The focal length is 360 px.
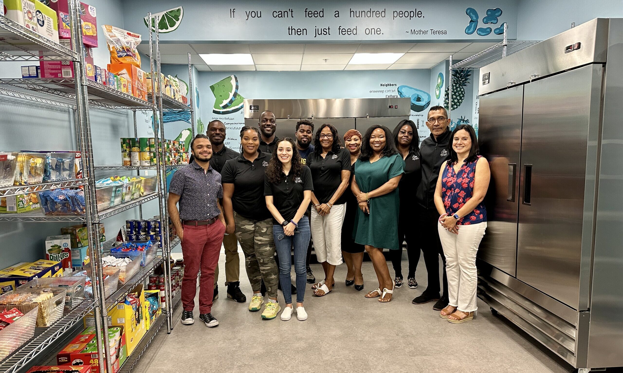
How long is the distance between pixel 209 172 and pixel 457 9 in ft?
12.1

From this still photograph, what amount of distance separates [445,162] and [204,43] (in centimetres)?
324

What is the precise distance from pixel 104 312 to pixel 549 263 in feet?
9.49

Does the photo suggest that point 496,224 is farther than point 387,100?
No

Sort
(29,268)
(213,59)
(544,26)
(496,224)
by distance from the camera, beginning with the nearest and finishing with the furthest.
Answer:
1. (29,268)
2. (496,224)
3. (544,26)
4. (213,59)

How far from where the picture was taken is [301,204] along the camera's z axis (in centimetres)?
312

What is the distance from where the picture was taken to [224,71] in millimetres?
6570

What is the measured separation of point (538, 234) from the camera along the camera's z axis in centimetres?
260

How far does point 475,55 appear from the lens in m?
3.64

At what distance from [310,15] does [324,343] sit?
3674mm

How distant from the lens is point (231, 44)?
15.7 ft

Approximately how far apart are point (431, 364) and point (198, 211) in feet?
6.79

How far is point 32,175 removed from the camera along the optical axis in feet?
5.56

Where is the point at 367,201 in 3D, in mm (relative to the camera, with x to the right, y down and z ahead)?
(542, 149, 3504)

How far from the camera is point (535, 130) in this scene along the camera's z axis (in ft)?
8.56

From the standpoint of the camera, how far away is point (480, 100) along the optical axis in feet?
11.1

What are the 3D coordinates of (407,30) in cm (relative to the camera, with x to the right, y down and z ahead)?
(120, -194, 448)

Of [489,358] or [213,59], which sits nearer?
[489,358]

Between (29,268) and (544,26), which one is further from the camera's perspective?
(544,26)

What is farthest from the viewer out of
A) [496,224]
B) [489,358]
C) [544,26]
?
[544,26]

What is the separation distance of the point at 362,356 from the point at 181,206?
1825 mm

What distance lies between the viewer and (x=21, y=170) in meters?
1.64

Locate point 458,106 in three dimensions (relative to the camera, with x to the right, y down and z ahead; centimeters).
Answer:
(255, -139, 623)
